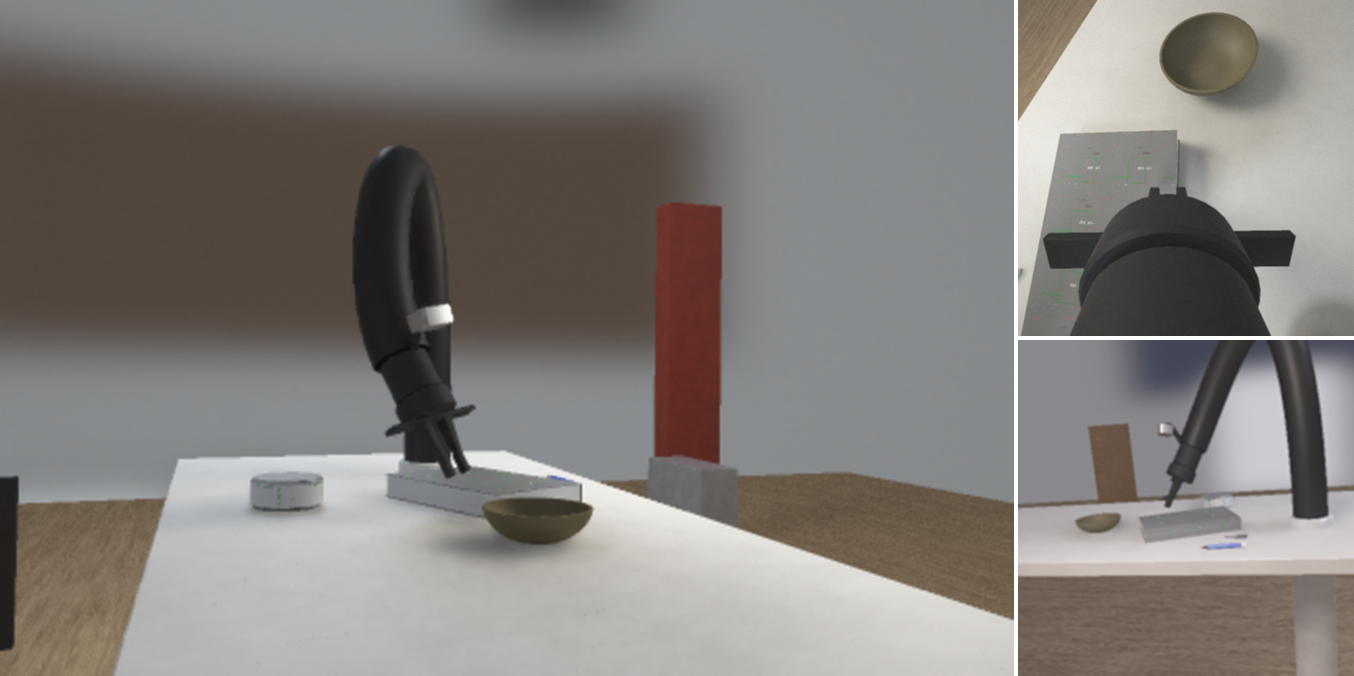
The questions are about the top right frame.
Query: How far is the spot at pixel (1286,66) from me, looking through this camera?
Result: 24.0 cm
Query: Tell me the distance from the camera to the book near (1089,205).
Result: 18.4 cm
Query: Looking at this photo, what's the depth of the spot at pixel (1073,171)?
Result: 19.4 cm
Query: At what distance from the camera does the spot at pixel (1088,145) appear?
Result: 20.1 cm
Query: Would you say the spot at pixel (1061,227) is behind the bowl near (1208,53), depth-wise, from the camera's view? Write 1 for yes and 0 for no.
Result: 0
